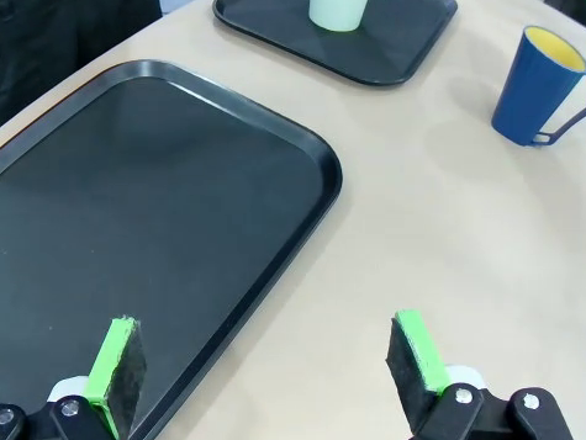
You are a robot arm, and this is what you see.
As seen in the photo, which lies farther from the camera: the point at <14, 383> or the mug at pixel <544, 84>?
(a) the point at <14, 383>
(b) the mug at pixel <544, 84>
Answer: b
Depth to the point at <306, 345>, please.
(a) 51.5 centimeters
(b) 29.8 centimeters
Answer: b
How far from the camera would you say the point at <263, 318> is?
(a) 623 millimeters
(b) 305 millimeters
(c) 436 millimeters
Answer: b
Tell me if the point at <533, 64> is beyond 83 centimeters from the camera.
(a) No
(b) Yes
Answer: a
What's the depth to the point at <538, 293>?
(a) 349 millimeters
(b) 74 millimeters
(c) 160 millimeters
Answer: a
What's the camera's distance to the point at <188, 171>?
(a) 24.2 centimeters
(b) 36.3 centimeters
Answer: b
